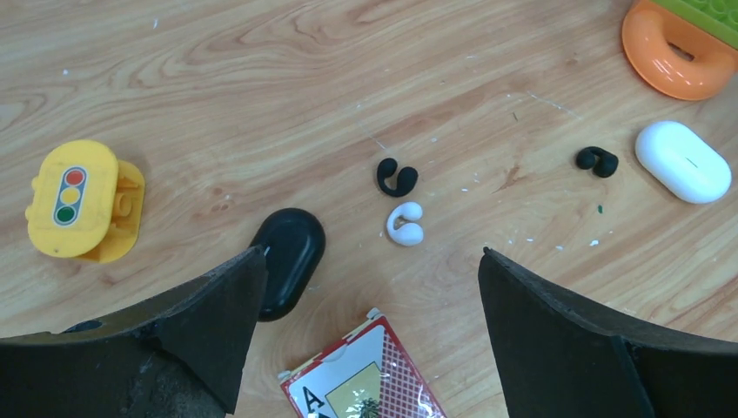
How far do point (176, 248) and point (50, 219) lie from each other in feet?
0.198

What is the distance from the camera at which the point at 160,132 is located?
23.8cm

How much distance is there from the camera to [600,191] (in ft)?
0.868

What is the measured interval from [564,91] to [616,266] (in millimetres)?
133

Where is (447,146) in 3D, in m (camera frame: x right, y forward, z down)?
(0.049, 0.259, -0.045)

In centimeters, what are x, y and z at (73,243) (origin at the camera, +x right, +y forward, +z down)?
(-15.3, 18.8, 1.5)

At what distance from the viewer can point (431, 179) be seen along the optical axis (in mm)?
252

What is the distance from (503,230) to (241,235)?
16.8cm

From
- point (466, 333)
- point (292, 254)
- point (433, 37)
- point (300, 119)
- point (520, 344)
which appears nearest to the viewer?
point (520, 344)

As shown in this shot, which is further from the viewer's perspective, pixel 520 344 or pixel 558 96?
pixel 558 96

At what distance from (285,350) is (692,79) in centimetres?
34.7

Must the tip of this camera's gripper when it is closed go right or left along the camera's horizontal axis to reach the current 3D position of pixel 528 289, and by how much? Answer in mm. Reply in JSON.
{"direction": "right", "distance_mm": 44}

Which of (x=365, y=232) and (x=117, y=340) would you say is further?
(x=365, y=232)

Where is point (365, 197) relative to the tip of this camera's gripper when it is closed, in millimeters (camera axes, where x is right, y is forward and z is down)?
(-5, 94, -28)

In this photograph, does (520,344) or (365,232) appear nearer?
(520,344)

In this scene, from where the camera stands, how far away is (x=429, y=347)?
0.742 ft

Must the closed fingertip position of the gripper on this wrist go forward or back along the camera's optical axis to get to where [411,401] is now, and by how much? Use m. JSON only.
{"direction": "forward", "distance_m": 0.049}

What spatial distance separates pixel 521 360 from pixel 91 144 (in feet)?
0.754

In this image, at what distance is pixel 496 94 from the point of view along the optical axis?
10.75 inches

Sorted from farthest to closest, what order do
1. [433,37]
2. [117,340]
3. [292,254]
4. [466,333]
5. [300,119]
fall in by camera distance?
[433,37] → [300,119] → [466,333] → [292,254] → [117,340]

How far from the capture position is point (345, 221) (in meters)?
0.238

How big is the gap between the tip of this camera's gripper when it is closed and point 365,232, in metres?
0.089

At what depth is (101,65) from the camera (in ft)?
0.801

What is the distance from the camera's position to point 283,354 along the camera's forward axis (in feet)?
0.708

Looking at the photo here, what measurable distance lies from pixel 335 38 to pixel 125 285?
0.687 ft

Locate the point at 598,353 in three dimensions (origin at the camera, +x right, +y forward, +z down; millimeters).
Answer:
(43, 72, 27)

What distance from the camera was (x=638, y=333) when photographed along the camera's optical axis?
0.243 feet
